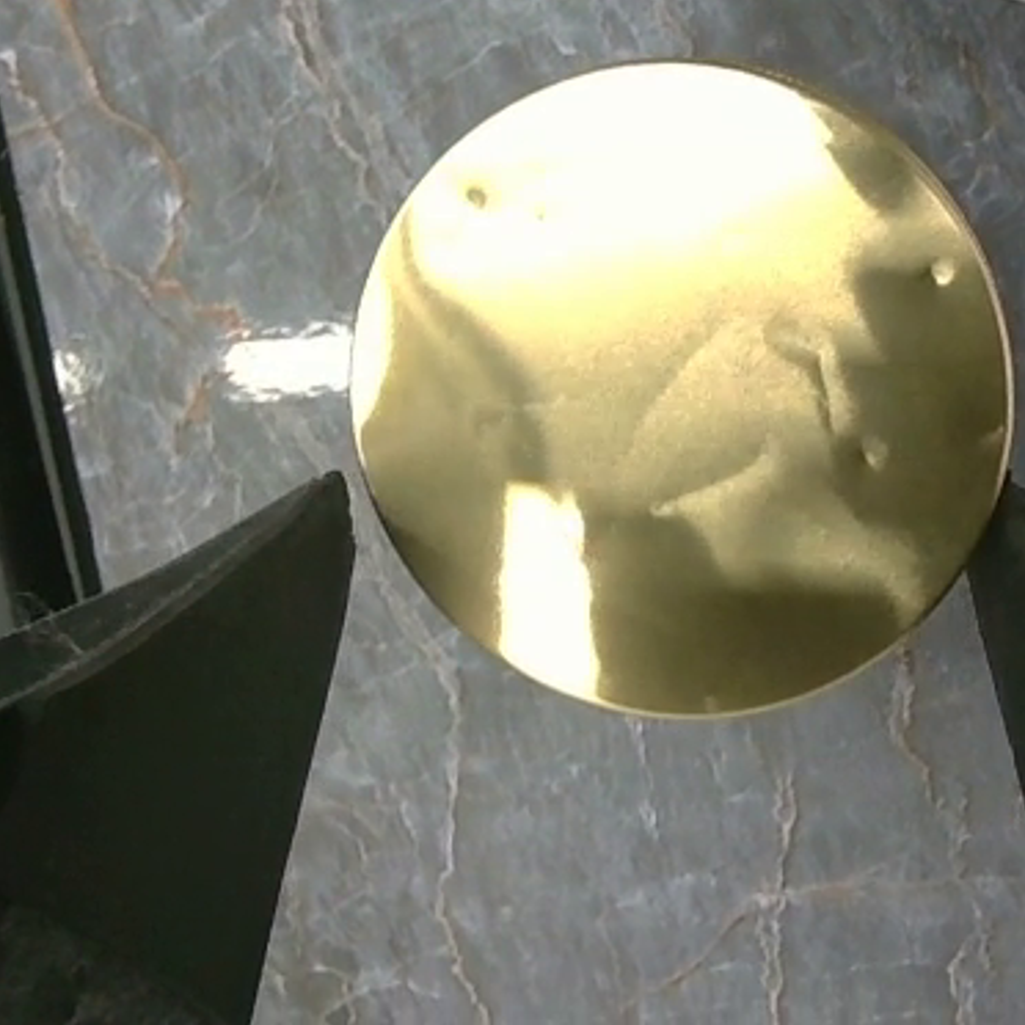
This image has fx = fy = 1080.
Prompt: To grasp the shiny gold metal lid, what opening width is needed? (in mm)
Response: 78

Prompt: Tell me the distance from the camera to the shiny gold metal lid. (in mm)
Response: 125

